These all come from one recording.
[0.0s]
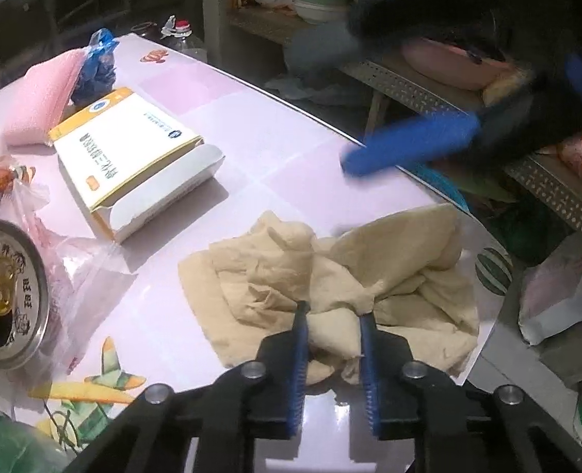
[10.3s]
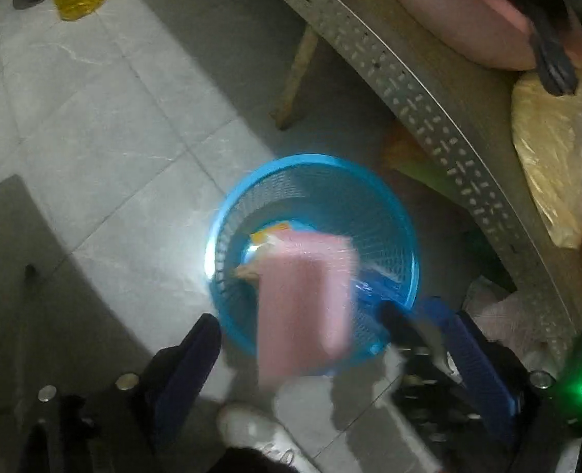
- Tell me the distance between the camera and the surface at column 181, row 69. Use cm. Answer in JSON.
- {"result_cm": 58.3}
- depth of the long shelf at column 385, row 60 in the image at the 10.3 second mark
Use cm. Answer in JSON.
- {"result_cm": 24.9}
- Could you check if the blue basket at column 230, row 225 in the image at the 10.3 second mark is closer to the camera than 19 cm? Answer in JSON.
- {"result": false}
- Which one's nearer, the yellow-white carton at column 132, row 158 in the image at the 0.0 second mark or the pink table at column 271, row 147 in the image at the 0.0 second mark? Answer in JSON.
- {"result": "yellow-white carton"}
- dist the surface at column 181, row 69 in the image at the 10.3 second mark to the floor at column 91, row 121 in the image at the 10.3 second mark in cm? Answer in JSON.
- {"result_cm": 22.1}
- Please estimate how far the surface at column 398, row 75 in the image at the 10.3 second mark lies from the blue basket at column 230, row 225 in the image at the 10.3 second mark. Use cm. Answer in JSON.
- {"result_cm": 25.3}
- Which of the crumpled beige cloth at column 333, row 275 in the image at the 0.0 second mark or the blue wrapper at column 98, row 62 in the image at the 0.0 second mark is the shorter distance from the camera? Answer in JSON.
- {"result": "crumpled beige cloth"}
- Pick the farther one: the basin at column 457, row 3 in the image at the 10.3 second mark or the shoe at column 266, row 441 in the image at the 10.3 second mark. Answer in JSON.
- {"result": "shoe"}
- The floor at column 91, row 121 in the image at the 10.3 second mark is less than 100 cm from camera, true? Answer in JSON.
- {"result": true}
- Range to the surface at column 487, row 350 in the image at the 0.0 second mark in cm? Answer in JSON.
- {"result_cm": 61.2}
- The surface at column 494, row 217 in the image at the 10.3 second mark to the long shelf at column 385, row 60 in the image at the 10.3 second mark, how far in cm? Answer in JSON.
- {"result_cm": 18.7}
